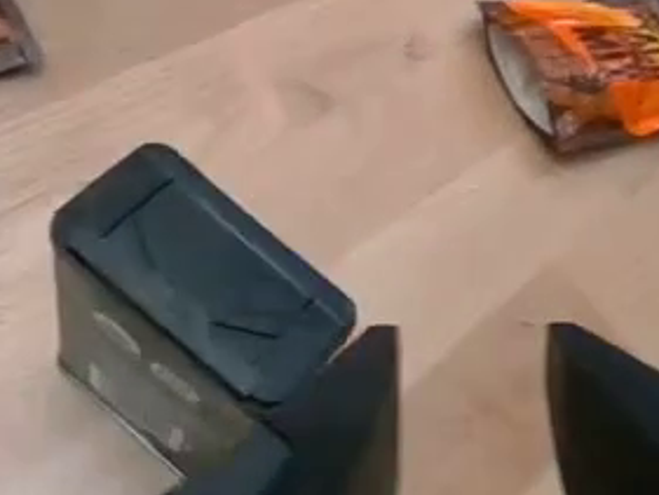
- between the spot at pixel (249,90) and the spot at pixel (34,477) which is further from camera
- It's the spot at pixel (249,90).
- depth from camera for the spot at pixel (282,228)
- I'd estimate 25.3 cm.
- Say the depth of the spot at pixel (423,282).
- Close to 25.9 cm.
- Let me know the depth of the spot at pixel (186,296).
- It's 14.6 cm away.
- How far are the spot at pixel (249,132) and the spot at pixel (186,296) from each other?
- approx 13.0 cm
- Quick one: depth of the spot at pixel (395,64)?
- The spot at pixel (395,64) sits about 30.0 cm away.
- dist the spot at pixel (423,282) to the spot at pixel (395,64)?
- About 9.4 cm, straight-line.
